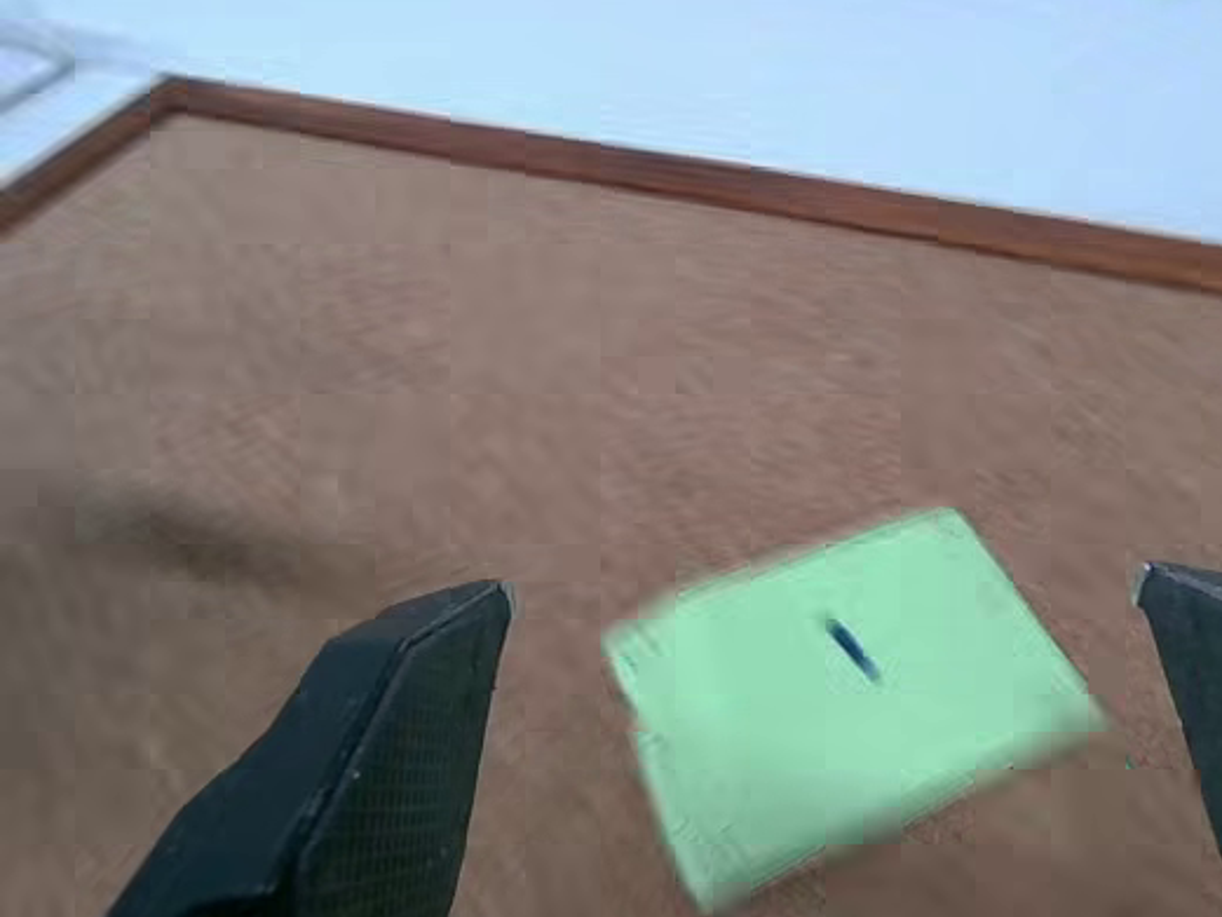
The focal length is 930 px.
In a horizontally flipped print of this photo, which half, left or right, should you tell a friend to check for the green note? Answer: left
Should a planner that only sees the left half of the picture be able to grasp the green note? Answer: no
